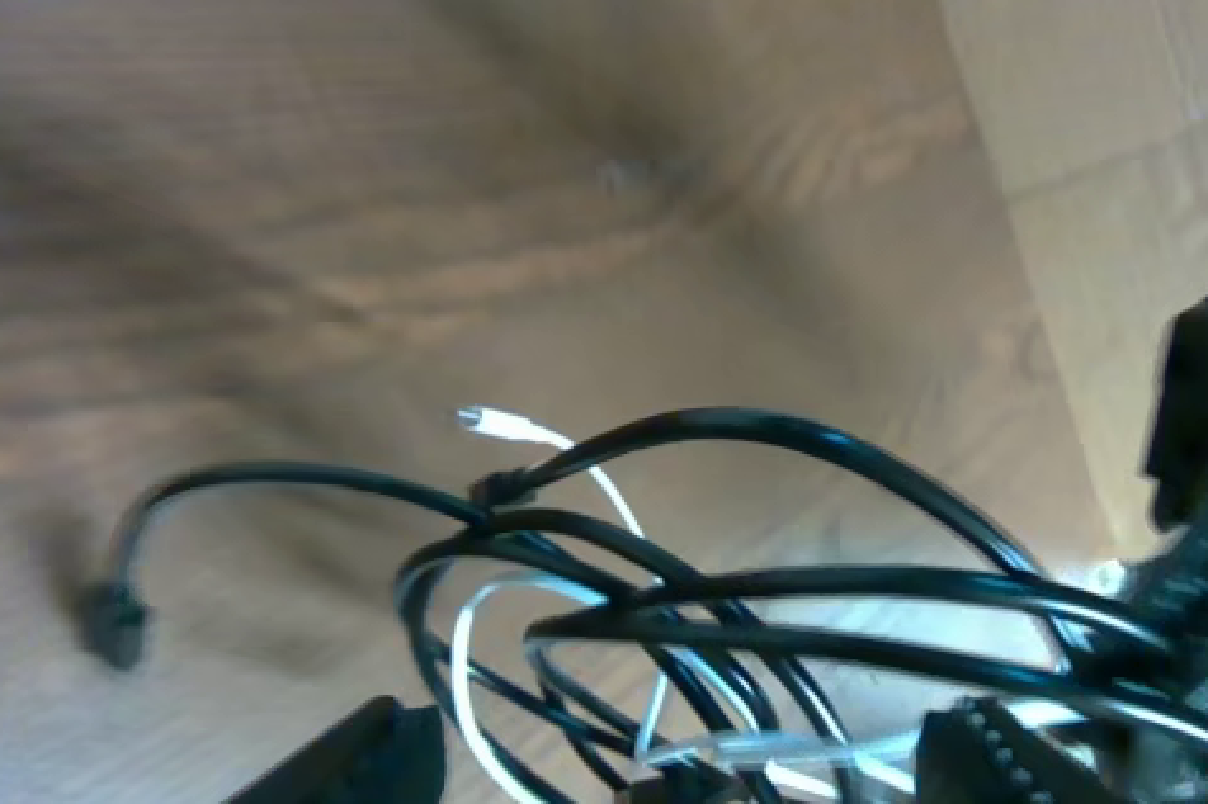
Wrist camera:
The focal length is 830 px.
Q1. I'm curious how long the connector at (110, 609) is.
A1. 2.3 centimetres

